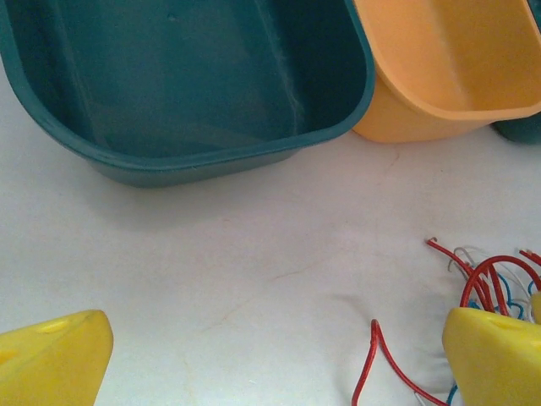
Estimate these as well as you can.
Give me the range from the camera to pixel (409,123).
20.4 centimetres.
